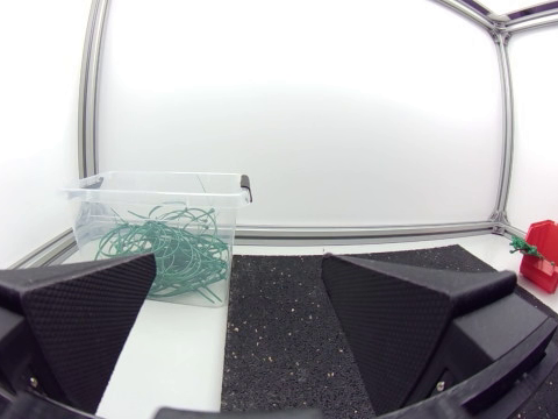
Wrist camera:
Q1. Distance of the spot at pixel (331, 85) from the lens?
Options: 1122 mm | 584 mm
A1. 584 mm

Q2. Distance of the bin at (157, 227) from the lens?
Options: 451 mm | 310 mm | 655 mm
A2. 310 mm

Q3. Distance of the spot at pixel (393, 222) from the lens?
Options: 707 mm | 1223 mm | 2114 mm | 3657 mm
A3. 707 mm

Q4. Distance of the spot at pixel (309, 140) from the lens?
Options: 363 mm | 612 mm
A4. 612 mm

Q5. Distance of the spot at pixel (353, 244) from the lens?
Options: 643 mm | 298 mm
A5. 643 mm

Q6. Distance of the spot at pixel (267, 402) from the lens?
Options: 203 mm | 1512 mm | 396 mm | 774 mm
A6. 203 mm

